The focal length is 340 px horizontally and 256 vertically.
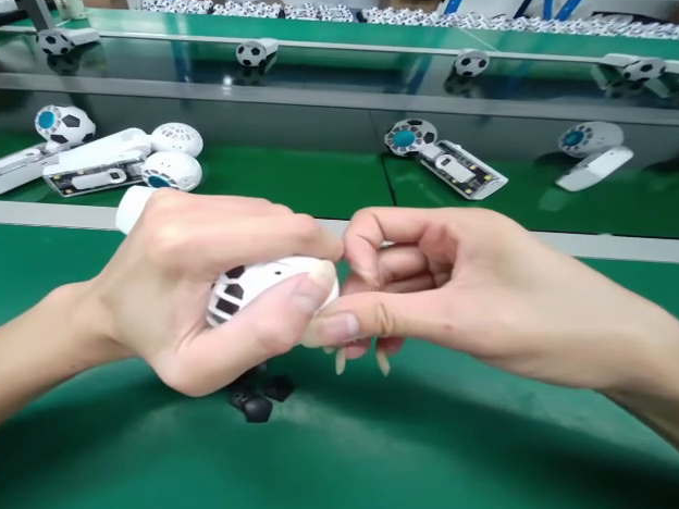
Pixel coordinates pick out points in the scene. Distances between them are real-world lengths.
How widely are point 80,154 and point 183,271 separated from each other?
35.9 centimetres

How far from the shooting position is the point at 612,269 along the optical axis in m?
0.394

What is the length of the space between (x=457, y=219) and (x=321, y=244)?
0.185ft

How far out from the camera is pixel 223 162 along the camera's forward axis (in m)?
0.457

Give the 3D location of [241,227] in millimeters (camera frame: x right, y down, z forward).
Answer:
(-31, -11, 105)

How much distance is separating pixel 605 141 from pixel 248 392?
1.979 ft

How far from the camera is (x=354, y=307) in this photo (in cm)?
13.1

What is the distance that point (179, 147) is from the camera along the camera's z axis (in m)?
0.356

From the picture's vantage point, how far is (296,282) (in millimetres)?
107

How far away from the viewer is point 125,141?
1.082 ft

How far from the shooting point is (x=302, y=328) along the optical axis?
107 millimetres

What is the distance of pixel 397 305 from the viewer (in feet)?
0.446

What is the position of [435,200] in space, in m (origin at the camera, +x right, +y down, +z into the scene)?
(0.127, -0.101, 0.501)

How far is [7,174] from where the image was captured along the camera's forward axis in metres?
0.291

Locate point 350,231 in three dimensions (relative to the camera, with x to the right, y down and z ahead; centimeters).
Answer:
(0.4, -1.3, 15.2)
